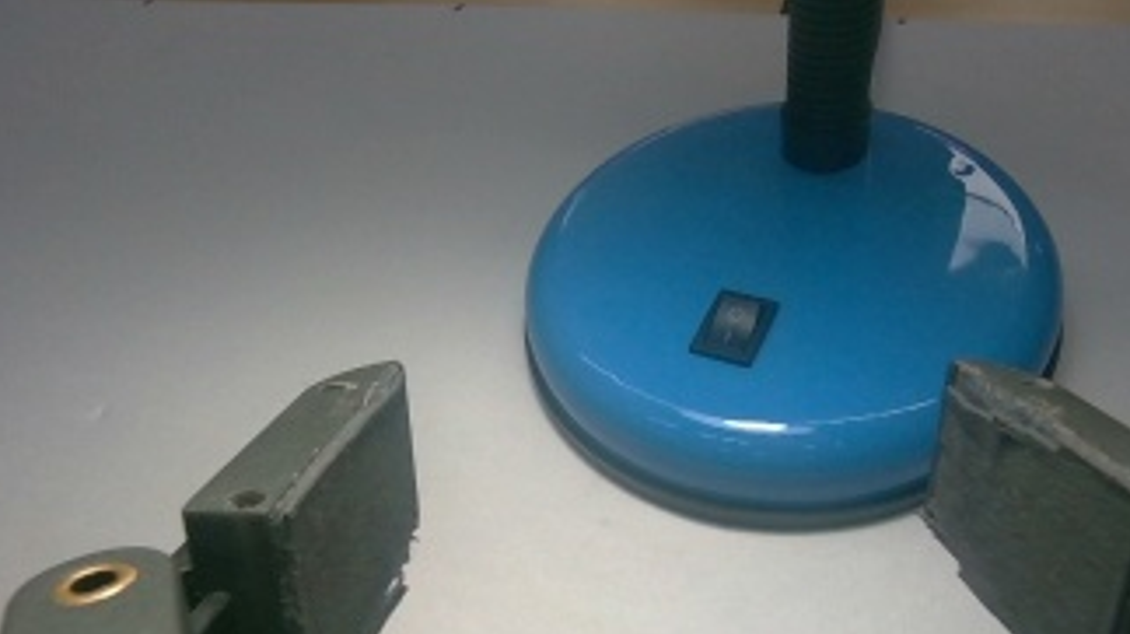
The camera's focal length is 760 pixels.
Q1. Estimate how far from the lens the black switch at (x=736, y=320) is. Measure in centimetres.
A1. Approximately 18.2 centimetres.

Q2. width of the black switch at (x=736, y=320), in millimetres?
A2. Close to 14 millimetres.

